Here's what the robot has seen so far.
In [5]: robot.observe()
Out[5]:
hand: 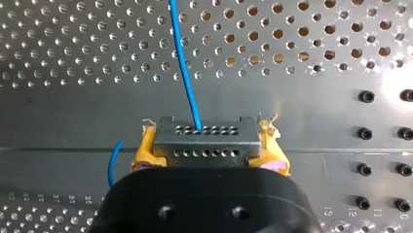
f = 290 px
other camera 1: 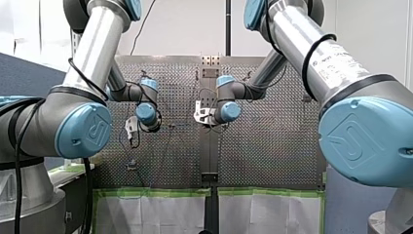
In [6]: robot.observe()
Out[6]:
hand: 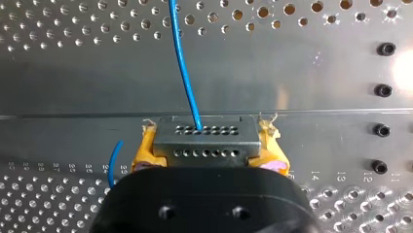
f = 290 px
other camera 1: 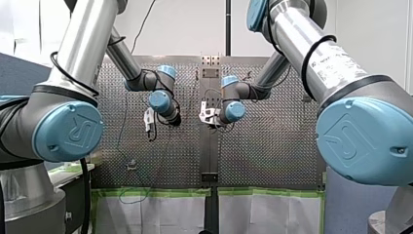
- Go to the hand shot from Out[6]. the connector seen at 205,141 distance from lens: 12 centimetres
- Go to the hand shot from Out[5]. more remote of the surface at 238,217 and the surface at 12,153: the surface at 12,153
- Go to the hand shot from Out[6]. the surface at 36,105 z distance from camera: 30 centimetres
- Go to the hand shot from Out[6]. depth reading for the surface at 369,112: 23 centimetres
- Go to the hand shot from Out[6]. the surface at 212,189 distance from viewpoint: 8 centimetres
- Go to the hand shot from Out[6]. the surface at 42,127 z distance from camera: 31 centimetres
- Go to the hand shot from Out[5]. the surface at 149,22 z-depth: 26 centimetres
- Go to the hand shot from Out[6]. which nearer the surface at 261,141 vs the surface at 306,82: the surface at 261,141
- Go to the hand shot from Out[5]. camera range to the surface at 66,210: 32 centimetres
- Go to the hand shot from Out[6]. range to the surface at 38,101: 30 centimetres
